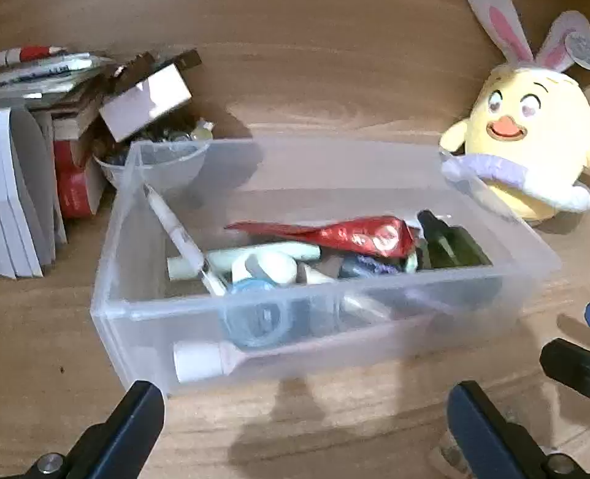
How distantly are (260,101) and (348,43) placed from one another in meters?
0.11

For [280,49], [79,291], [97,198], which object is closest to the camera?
[79,291]

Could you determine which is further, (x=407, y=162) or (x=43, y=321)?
(x=407, y=162)

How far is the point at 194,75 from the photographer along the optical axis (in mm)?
340

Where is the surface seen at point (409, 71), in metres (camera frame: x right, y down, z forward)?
(0.127, -0.194, 0.384)

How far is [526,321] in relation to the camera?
255mm

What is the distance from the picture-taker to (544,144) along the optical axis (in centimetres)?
30.1

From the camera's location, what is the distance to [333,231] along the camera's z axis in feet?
0.83

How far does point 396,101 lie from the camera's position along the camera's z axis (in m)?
0.41

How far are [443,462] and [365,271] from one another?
0.13 meters

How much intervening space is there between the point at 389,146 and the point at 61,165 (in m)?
0.27

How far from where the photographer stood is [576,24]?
29.9 cm

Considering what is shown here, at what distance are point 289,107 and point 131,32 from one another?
183 millimetres

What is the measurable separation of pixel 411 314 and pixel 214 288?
113 millimetres

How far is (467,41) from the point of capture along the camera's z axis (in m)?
0.37

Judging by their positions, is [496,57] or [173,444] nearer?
[173,444]

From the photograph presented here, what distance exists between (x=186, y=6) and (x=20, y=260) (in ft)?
0.86

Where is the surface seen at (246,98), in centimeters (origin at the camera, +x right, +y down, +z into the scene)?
(-5.0, -14.6, 36.8)

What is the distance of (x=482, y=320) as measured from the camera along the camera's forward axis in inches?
8.47

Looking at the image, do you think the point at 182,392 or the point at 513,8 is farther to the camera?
the point at 513,8

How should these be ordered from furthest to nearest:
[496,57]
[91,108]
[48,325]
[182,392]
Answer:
1. [496,57]
2. [91,108]
3. [48,325]
4. [182,392]

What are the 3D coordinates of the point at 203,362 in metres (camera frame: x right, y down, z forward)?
(-0.044, 0.057, 0.168)

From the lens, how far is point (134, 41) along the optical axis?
0.30 m
